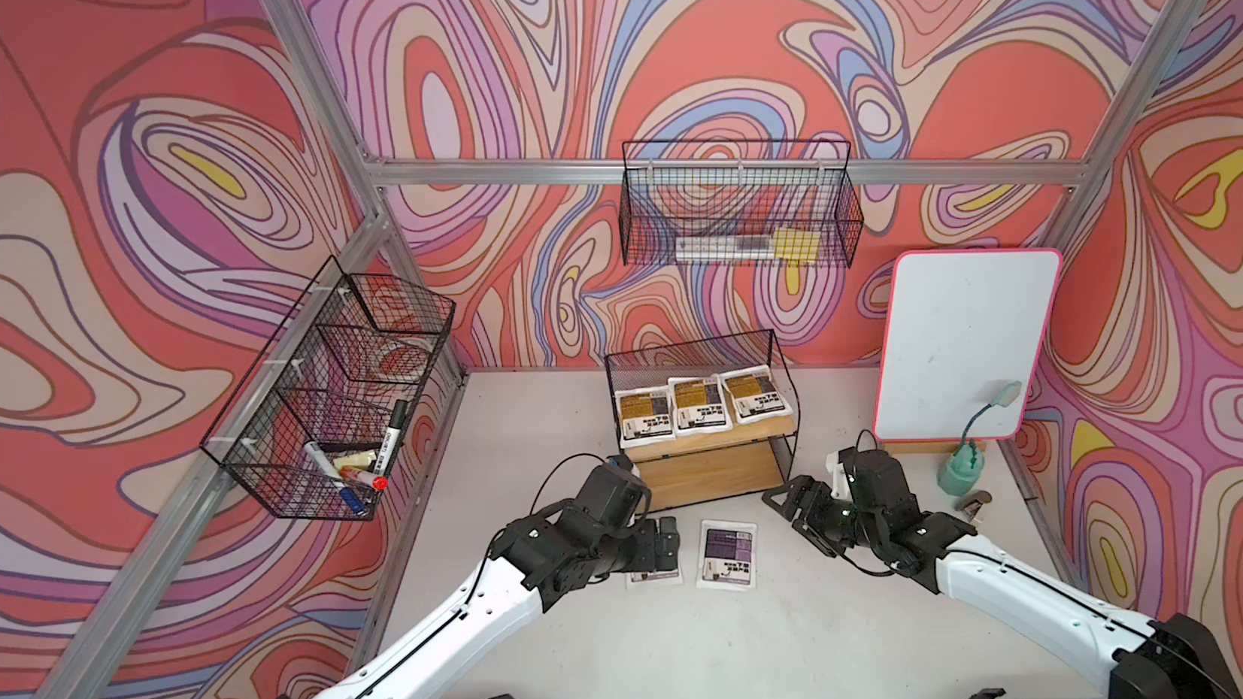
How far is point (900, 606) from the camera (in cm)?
89.3
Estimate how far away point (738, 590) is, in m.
0.905
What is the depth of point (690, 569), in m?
0.926
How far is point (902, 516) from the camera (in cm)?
65.1
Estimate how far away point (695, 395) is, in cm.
92.8
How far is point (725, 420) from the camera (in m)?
0.909
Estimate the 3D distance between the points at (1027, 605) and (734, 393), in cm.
53.9
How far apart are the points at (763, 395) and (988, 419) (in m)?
0.381
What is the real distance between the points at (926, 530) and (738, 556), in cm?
38.2
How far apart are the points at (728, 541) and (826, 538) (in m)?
0.241
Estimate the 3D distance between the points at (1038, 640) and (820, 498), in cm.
29.7
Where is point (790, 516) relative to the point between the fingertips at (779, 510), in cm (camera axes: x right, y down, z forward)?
0.2, -0.6, -9.0
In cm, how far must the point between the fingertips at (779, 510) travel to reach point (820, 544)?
9.5
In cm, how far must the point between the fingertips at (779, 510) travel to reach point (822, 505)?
10.3
